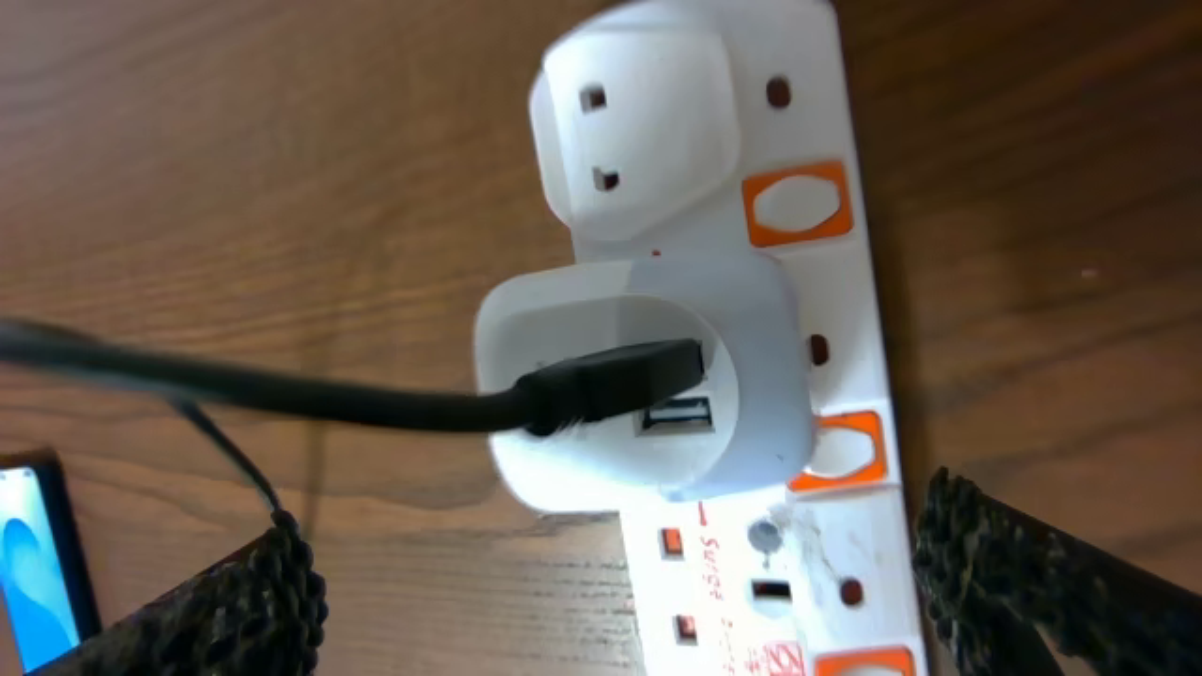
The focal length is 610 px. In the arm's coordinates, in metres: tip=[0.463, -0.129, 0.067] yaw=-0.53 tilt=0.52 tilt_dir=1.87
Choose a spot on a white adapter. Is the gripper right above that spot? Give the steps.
White adapter: pixel (710, 444)
Going straight down, the gripper lands at: (641, 510)
Error right in the image: about 0.013 m
Error up in the image: about 0.015 m
Image right, in the arm's axes = (cos(yaw), sin(yaw)) = (cos(-0.53), sin(-0.53)) = (0.863, -0.506)
Image up, in the arm's axes = (-sin(yaw), cos(yaw)) = (0.506, 0.863)
Move = error right * image right + error up * image up = 0.013 * (0.863, -0.506) + 0.015 * (0.506, 0.863) = (0.019, 0.006) m
Goal = tip + move = (0.463, -0.129) + (0.019, 0.006) = (0.482, -0.123) m
Length of the move = sqrt(0.019^2 + 0.006^2) = 0.01992 m
Lined up (within 0.02 m)? 0.01992 < 0.02, so yes
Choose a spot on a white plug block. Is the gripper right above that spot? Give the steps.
White plug block: pixel (631, 100)
Going straight down, the gripper lands at: (641, 510)
Error right in the image: about -0.011 m
Error up in the image: about 0.083 m
Image right, in the arm's axes = (cos(yaw), sin(yaw)) = (cos(-0.53), sin(-0.53)) = (0.863, -0.506)
Image up, in the arm's axes = (-sin(yaw), cos(yaw)) = (0.506, 0.863)
Move = error right * image right + error up * image up = -0.011 * (0.863, -0.506) + 0.083 * (0.506, 0.863) = (0.033, 0.077) m
Goal = tip + move = (0.463, -0.129) + (0.033, 0.077) = (0.496, -0.052) m
Length of the move = sqrt(0.033^2 + 0.077^2) = 0.084 m
Lined up (within 0.02 m)? 0.084 >= 0.02, so no
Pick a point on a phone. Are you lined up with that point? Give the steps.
Phone: pixel (51, 616)
Going straight down, the gripper lands at: (641, 510)
Error right in the image: about -0.340 m
Error up in the image: about -0.131 m
Image right, in the arm's axes = (cos(yaw), sin(yaw)) = (cos(-0.53), sin(-0.53)) = (0.863, -0.506)
Image up, in the arm's axes = (-sin(yaw), cos(yaw)) = (0.506, 0.863)
Move = error right * image right + error up * image up = -0.340 * (0.863, -0.506) + (-0.131) * (0.506, 0.863) = (-0.360, 0.059) m
Goal = tip + move = (0.463, -0.129) + (-0.360, 0.059) = (0.103, -0.070) m
Length of the move = sqrt((-0.360)^2 + 0.059^2) = 0.365 m
Lined up (within 0.02 m)? 0.365 >= 0.02, so no
